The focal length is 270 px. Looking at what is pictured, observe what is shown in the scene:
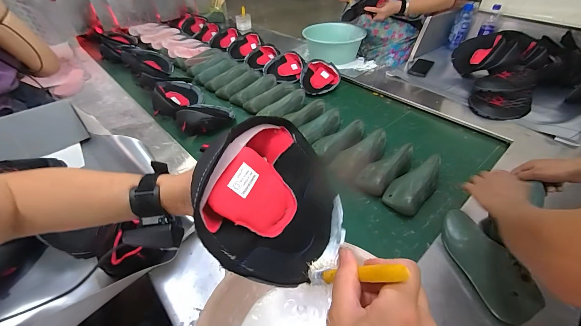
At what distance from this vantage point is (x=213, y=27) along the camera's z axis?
1.81m

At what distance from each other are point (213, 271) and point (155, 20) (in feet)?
6.73

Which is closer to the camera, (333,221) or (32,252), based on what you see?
(333,221)

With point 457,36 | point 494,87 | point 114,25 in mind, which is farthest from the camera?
point 114,25

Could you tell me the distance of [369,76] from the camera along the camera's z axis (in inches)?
51.89

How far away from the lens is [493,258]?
49.1 cm

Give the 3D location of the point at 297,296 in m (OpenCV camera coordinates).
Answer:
(0.012, 0.236, 0.478)

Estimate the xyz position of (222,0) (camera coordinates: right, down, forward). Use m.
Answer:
(-0.525, -1.262, 2.098)

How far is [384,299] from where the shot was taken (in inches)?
7.58

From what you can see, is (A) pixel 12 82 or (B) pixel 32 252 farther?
(A) pixel 12 82

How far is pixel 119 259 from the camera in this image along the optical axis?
49.3cm

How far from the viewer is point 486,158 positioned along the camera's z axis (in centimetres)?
85.2

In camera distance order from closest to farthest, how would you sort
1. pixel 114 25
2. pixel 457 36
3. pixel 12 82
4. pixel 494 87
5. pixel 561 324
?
pixel 561 324 → pixel 12 82 → pixel 494 87 → pixel 457 36 → pixel 114 25

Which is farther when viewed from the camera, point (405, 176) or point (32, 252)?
point (405, 176)

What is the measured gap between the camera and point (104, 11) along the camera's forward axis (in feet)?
5.78

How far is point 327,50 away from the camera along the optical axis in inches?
62.52

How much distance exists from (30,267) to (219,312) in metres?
0.44

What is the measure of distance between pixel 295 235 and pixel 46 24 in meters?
2.00

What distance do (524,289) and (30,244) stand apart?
0.90 metres

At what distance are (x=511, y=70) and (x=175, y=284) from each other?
1328 millimetres

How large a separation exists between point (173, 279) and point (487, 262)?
0.59 metres

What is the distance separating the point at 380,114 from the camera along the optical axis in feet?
3.45

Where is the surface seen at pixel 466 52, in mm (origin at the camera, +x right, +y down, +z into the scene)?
(782, -494, 1202)
